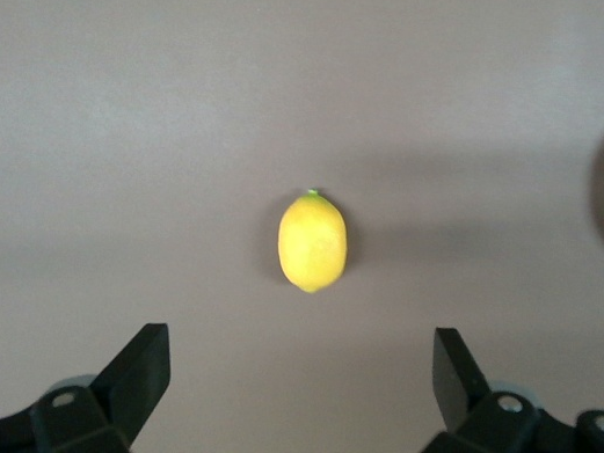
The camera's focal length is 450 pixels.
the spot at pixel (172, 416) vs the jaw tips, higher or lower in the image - lower
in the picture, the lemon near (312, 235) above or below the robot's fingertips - above
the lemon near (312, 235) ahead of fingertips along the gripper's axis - 9 in
